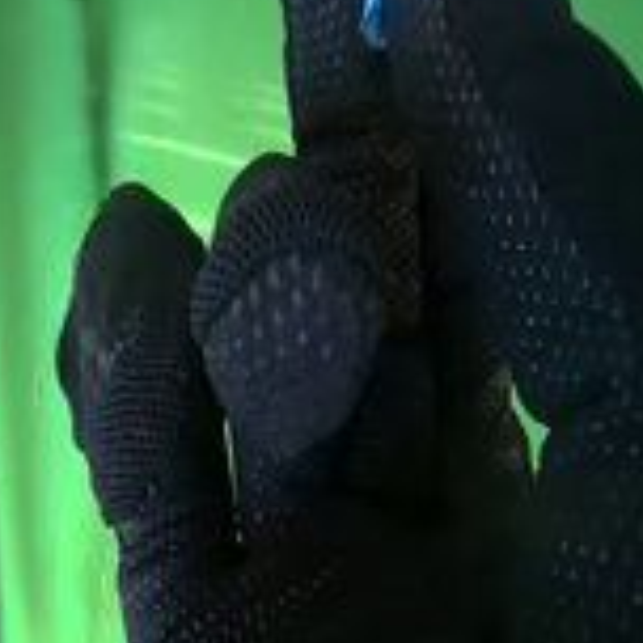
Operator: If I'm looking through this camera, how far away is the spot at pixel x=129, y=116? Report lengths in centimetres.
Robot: About 74.9 centimetres
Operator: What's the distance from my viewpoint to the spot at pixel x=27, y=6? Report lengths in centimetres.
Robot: About 73.1 centimetres
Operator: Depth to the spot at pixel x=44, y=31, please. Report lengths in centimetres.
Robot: About 73.7 centimetres
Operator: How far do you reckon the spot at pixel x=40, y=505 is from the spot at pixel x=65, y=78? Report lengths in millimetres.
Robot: About 448 millimetres
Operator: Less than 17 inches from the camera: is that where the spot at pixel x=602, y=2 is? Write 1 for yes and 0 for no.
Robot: 0
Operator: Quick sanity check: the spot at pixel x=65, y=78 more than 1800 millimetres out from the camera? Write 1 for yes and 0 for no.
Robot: 0
